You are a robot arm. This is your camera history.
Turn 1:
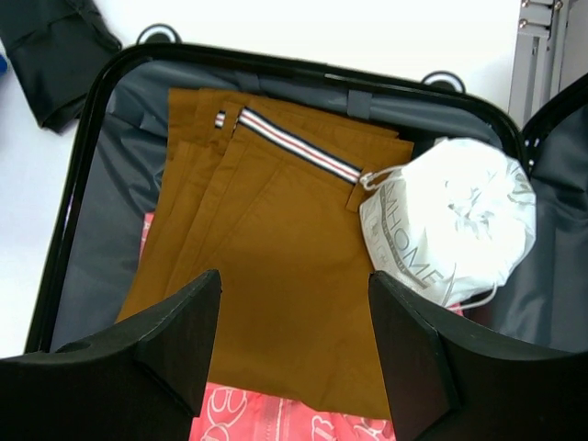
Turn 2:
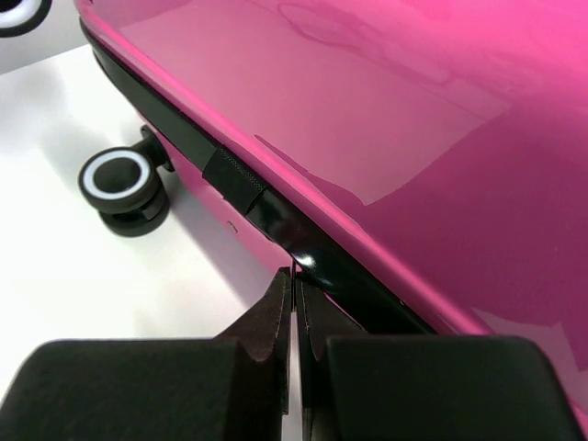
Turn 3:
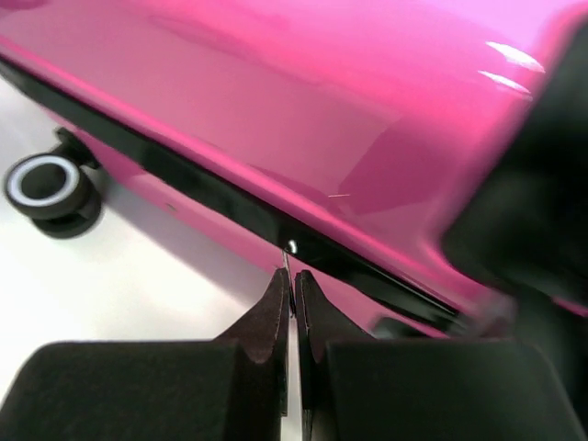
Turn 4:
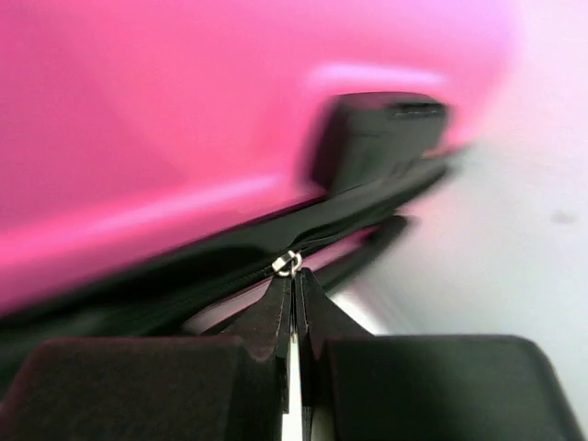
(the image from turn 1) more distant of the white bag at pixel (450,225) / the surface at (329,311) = the surface at (329,311)
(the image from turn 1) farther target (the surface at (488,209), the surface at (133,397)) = the surface at (488,209)
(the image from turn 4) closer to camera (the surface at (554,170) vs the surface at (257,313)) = the surface at (257,313)
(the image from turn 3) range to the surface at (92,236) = 294 mm
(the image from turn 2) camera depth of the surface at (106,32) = 180 mm
